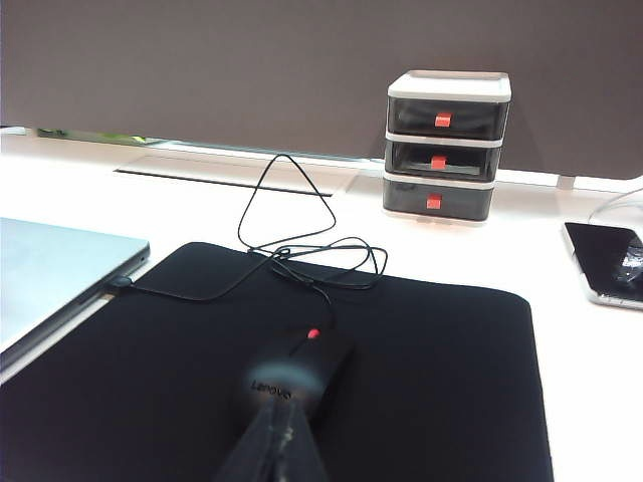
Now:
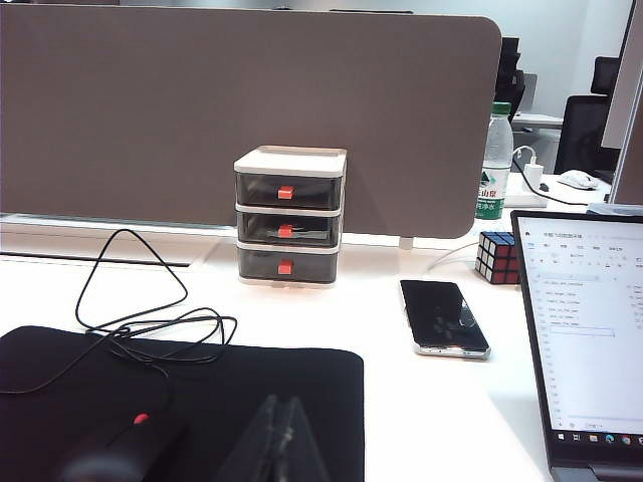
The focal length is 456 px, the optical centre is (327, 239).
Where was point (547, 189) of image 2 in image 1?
out of view
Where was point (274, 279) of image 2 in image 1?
[420, 214]
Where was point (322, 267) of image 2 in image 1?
[474, 203]
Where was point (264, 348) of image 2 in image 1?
[418, 282]
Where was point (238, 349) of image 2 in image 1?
[392, 280]
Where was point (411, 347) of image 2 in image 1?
[584, 295]
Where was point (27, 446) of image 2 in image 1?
[212, 348]
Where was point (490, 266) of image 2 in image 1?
out of view
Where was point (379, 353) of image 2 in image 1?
[545, 298]
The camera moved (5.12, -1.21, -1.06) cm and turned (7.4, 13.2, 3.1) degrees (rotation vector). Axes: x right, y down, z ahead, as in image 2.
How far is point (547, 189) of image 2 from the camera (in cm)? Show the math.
Same point in image 1: out of view, so can't triangulate
Depth ≈ 110.6 cm
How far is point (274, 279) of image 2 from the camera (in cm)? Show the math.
Same point in image 1: (420, 214)
Lens distortion: small
With the camera's turn undone = (420, 214) rotated by (-7.4, -13.2, -3.1) degrees = (314, 271)
Disparity in x = 314 - 274 = 40 px
Pixels from centre = 314 - 327 = -13 px
Depth = (focal length * move right - pixels from centre * move ahead) / disparity = (456 * 5.12 - (-13) * (-1.06)) / 40 = (2334.72 - 13.78) / 40 = 2320.94 / 40 = 58.0 cm
